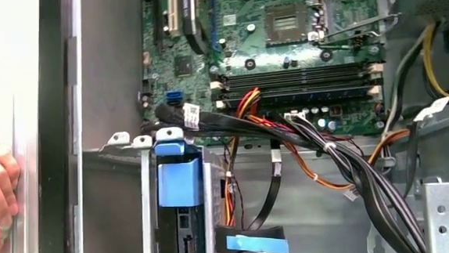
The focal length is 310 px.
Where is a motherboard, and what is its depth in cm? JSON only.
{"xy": [302, 41], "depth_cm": 31.1}
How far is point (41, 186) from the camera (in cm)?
19.2
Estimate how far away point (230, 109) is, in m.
0.321
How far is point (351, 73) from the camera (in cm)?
29.4
